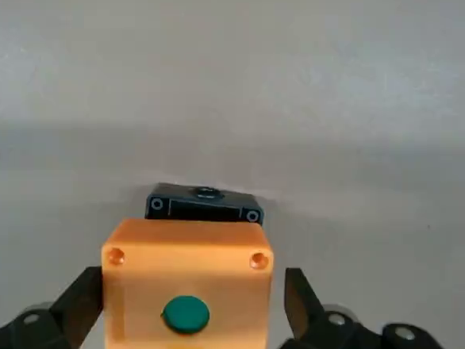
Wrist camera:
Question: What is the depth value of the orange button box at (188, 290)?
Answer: Roughly 134 mm.

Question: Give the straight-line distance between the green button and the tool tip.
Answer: Roughly 24 mm.

